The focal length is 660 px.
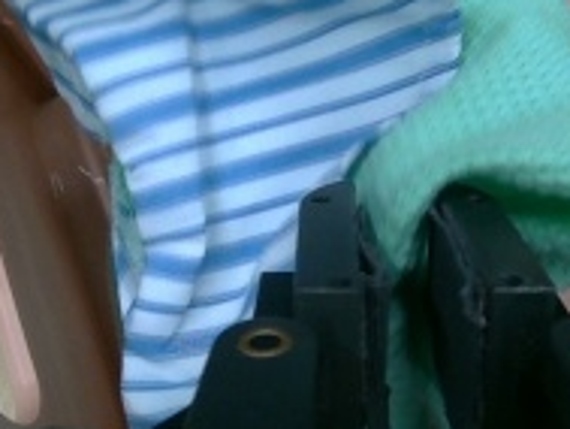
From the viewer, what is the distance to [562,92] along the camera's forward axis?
0.10 m

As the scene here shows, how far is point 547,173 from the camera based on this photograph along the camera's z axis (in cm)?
8.9

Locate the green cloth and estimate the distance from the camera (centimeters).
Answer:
(541, 113), 9.3 centimeters

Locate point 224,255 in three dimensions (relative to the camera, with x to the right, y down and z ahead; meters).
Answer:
(-0.010, 0.007, 0.113)

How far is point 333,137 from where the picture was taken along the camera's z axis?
116 mm

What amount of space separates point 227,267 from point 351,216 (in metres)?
0.03

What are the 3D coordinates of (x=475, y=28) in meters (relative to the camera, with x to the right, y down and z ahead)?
(0.033, -0.032, 0.111)

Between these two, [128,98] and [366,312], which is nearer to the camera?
[366,312]

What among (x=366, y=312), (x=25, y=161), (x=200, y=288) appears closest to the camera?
(x=366, y=312)

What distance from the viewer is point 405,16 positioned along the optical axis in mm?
117

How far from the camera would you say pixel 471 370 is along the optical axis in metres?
0.07

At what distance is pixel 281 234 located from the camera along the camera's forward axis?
11.3 cm

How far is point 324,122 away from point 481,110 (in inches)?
1.24

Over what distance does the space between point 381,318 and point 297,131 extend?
0.05 metres

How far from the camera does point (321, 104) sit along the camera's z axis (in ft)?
0.39

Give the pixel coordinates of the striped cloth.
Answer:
[257,22]

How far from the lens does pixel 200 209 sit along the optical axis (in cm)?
11.1

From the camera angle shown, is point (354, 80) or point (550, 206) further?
point (354, 80)

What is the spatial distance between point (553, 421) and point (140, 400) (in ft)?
0.23
